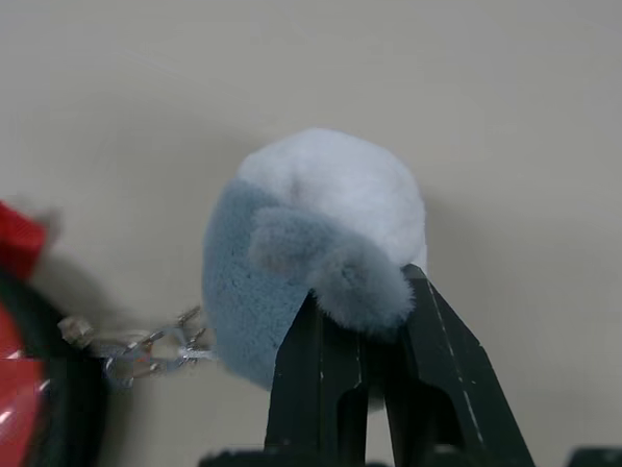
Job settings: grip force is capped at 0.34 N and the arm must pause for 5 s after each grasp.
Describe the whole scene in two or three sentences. A fuzzy, rounded plush charm in grey-blue and white rests on a plain pale surface, with dark gripper fingers reaching up to it from the bottom of the photo. A silver metal chain runs from the plush toward a glossy red and black item at the left edge.
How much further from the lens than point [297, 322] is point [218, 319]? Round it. about 3 cm
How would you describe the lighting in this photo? Dim and soft
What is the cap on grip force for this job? 0.34 N
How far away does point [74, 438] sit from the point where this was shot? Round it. about 13 cm
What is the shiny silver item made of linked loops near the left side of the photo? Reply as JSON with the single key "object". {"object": "metal chain"}
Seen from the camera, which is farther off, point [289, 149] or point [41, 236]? point [41, 236]
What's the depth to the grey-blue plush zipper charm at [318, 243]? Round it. about 7 cm
